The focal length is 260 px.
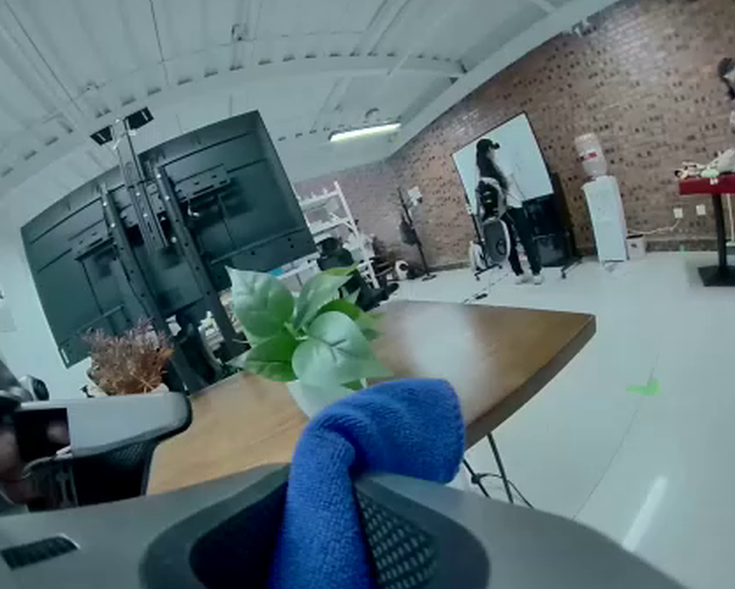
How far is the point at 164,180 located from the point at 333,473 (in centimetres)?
103.2

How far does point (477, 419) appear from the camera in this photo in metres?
0.23

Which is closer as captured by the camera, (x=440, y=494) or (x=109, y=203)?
(x=440, y=494)

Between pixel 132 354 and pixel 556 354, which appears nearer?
pixel 556 354

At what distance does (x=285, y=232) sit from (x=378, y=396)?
0.97 meters

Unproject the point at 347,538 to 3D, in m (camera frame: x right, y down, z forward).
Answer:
(-0.004, 0.080, 0.066)

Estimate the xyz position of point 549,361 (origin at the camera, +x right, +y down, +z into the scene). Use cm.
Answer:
(20.6, 6.8, 26.7)

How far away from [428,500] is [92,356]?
74.0 cm

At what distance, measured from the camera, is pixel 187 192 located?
2.564 feet

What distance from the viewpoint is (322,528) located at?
0.07 metres

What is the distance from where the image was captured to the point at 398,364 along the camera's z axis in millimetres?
399

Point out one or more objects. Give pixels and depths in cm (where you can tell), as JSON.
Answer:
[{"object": "blue cloth", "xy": [324, 509], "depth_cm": 7.1}, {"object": "pot", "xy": [310, 396]}]

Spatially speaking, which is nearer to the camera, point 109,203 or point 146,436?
point 146,436

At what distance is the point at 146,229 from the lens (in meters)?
0.72

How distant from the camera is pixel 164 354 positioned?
0.52m

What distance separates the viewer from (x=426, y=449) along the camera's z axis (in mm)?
100

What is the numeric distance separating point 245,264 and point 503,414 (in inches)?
36.07

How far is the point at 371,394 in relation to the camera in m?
0.11
